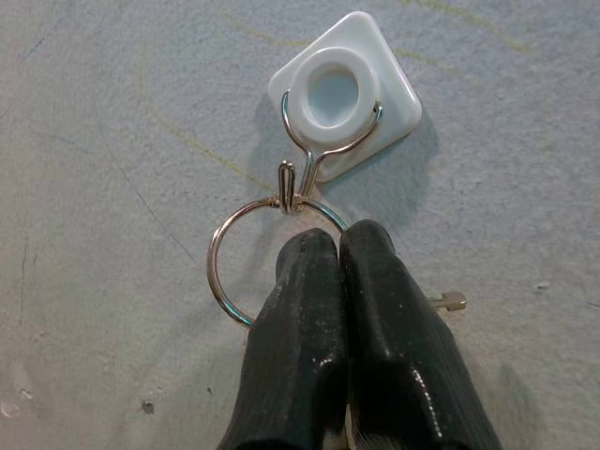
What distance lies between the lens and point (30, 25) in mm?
205

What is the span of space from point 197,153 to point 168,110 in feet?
0.081

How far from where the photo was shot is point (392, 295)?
0.068m

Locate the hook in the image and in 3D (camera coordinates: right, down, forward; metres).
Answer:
(344, 95), at (0.014, -0.039, 0.119)

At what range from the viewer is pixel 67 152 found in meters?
0.199

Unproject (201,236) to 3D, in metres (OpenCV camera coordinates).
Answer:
(-0.042, 0.007, 0.161)

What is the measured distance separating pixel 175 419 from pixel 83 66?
0.577 ft

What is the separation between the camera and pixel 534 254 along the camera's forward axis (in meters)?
0.105

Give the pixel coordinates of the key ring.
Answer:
(246, 266)

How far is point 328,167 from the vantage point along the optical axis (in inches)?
5.05

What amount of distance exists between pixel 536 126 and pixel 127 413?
21.5 cm

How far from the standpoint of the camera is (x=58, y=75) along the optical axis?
19.8 cm

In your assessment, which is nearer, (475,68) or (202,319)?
(475,68)

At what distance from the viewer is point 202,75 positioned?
0.153 metres

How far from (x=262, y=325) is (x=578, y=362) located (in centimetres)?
9.0

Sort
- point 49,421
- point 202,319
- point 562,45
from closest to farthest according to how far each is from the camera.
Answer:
point 562,45 → point 202,319 → point 49,421

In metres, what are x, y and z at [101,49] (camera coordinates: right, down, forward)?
(-0.094, -0.081, 0.180)

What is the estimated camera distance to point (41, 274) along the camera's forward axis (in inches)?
8.60

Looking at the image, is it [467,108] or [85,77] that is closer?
[467,108]
